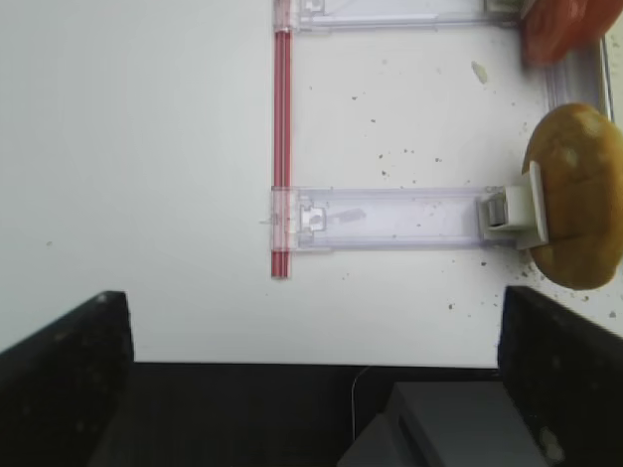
closer: the spot at (558, 321) or the spot at (210, 294): The spot at (558, 321).
the spot at (110, 67) observed depth: 30.8 centimetres.
the spot at (36, 112) camera distance: 30.7 centimetres.
distance from camera to the spot at (360, 48): 30.3 centimetres.
the spot at (338, 253) camera range: 28.8 centimetres.
the spot at (435, 334) depth estimate: 28.0 centimetres.
